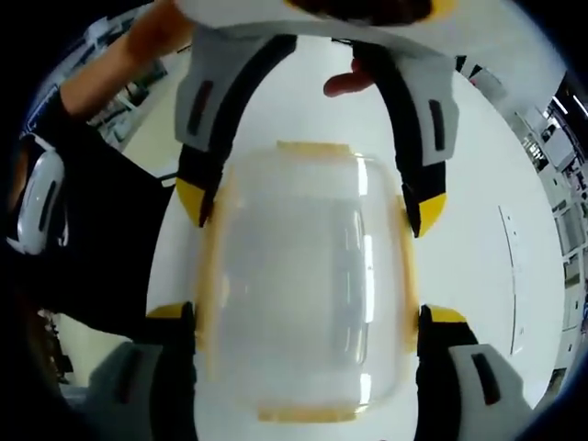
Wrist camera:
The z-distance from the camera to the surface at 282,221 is 8 in.
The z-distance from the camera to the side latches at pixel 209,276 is 7 in.
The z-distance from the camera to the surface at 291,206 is 9 in.
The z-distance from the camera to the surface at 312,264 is 8 in.
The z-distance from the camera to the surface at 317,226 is 8 in.
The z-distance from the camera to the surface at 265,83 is 14 in.
